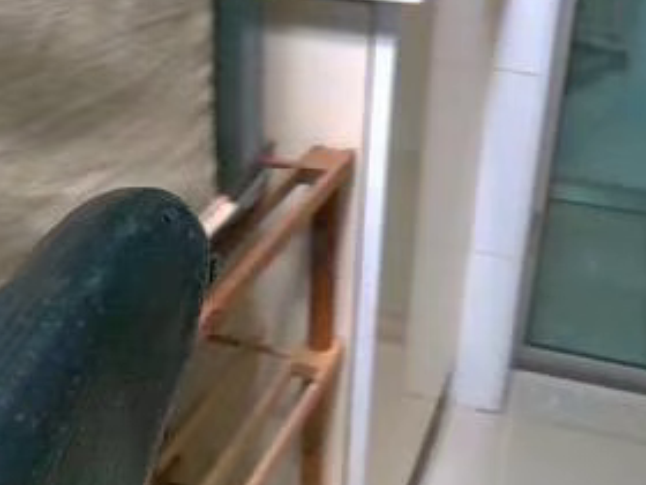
depth check: the spot at (79, 405) vs the spot at (144, 19), which is farther
A: the spot at (144, 19) B: the spot at (79, 405)
A
depth check: the spot at (504, 398) vs the spot at (264, 336), which is farther
A: the spot at (504, 398) B: the spot at (264, 336)
A
depth check: the spot at (494, 352) vs the spot at (245, 215), which is farther
A: the spot at (245, 215) B: the spot at (494, 352)
B
Quick one: depth of the spot at (356, 15)?
A: 26.8 inches B: 17.5 inches
A
